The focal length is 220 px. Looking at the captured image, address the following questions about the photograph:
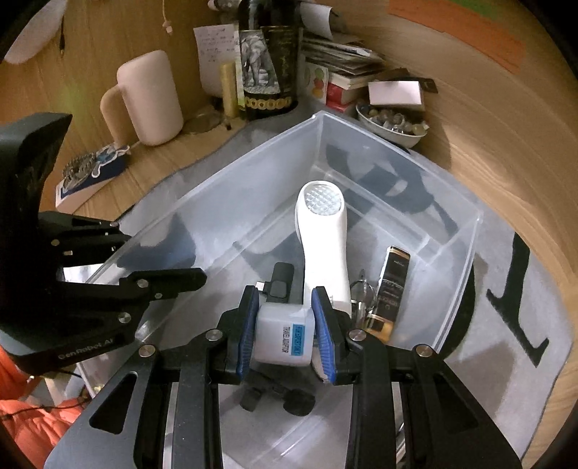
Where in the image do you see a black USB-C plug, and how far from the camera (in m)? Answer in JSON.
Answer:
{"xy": [281, 279], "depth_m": 0.167}

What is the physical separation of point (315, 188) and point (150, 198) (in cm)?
18.4

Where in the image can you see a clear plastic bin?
(217, 202)

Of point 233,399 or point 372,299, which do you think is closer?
point 233,399

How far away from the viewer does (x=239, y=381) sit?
0.215 feet

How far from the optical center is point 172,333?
147 mm

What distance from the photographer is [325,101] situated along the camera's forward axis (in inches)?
10.37

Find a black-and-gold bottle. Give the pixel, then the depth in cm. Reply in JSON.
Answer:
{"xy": [392, 285], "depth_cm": 15.6}

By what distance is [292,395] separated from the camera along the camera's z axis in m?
0.114

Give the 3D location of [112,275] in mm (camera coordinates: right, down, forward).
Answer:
(-102, 22, 103)

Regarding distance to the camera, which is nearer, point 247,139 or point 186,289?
point 186,289

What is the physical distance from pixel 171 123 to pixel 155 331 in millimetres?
297

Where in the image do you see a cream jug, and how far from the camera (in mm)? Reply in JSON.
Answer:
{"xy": [151, 98], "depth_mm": 227}

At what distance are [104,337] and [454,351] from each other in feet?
0.809

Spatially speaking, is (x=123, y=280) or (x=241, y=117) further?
(x=241, y=117)

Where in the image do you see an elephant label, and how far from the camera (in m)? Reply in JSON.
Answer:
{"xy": [255, 69], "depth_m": 0.201}

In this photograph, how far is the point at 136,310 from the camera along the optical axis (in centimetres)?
9.5

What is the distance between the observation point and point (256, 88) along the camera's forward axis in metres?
0.223

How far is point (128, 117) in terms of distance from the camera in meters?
0.247

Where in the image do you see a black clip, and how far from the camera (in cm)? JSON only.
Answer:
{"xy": [299, 402], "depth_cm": 11.0}

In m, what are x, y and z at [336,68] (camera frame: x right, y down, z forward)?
(0.067, -0.214, 0.213)

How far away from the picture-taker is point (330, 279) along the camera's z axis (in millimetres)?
142

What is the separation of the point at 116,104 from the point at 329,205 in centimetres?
32.2
